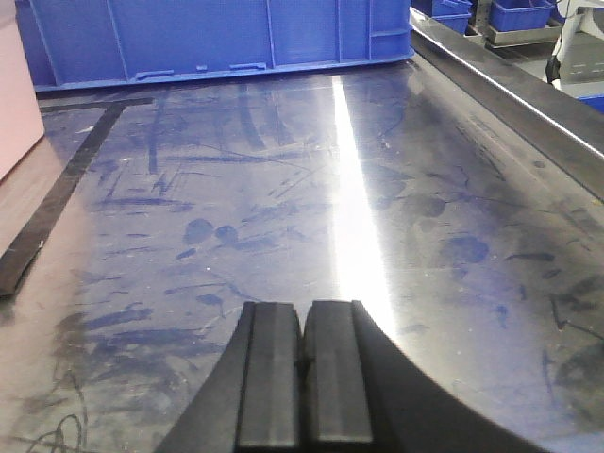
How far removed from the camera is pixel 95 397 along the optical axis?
16.9 cm

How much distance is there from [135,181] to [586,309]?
0.264 m

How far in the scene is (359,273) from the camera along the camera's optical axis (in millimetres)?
220

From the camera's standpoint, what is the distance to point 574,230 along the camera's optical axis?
243 mm

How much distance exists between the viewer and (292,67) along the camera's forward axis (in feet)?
1.554

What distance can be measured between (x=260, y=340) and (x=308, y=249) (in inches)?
5.72

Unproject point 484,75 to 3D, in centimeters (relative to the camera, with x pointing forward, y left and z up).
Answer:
(38.7, -14.9, 11.1)

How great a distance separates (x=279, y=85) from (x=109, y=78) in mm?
174

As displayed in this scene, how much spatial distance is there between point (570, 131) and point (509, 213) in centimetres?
7.8

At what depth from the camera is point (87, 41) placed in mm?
454

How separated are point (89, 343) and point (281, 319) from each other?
134 millimetres

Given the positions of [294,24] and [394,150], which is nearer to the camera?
[394,150]

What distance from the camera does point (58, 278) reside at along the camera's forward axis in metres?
0.235

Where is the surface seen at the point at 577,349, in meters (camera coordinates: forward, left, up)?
(0.176, -0.102, -0.052)

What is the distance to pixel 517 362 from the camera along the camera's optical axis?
0.563 ft

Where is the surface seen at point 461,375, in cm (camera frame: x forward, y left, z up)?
(16.7, -5.7, -5.8)

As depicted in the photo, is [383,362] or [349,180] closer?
[383,362]

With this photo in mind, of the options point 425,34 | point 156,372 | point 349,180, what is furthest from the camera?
point 425,34

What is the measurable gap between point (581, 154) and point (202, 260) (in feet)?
0.746

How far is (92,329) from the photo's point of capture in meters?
0.205

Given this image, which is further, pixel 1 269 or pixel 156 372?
pixel 1 269

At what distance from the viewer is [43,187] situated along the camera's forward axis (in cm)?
31.2

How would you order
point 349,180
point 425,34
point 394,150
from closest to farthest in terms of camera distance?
point 349,180 → point 394,150 → point 425,34
